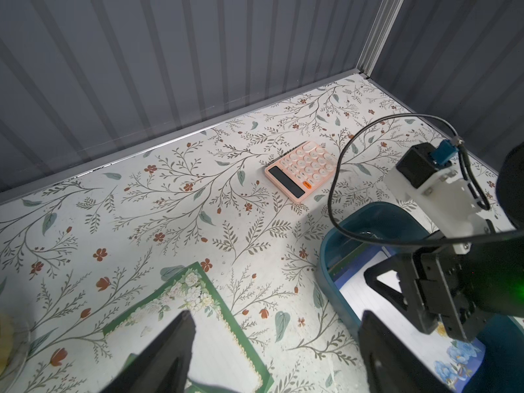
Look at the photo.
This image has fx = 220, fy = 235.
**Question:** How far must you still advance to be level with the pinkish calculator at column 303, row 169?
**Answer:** Approx. 32.0 cm

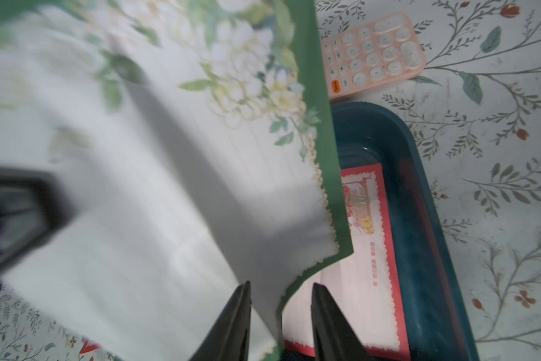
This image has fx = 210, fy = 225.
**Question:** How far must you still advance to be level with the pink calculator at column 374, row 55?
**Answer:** Approx. 22.2 cm

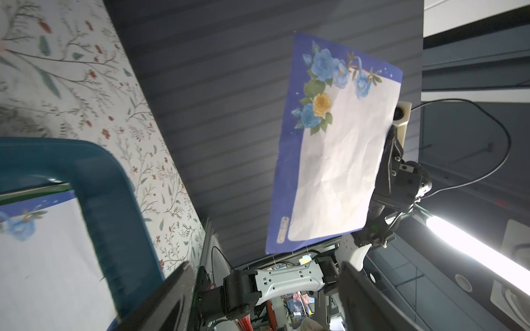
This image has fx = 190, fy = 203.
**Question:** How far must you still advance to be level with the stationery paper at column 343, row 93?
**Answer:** Approx. 10.5 cm

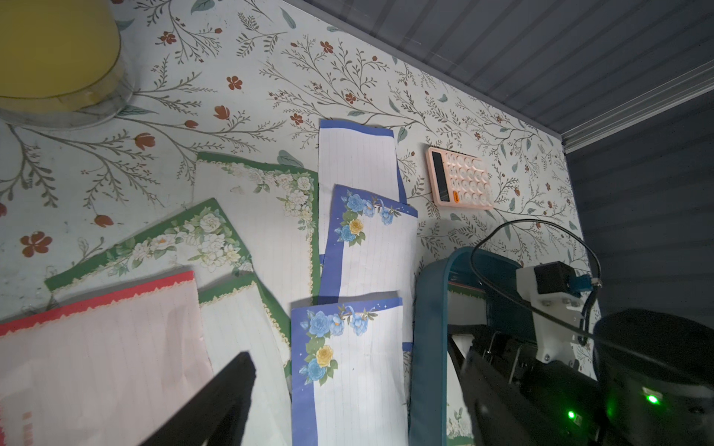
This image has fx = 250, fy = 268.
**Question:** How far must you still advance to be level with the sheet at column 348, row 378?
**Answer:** Approx. 9.8 cm

